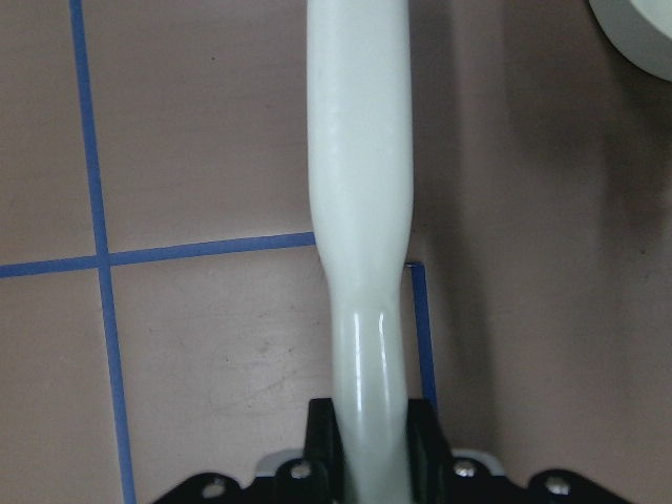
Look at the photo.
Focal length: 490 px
the spot at (16, 440) range from camera ... 39 centimeters
the spot at (287, 429) distance to camera ... 37 centimeters
depth of the spot at (611, 145) ... 35 centimeters
camera range to the spot at (222, 286) ... 37 centimeters
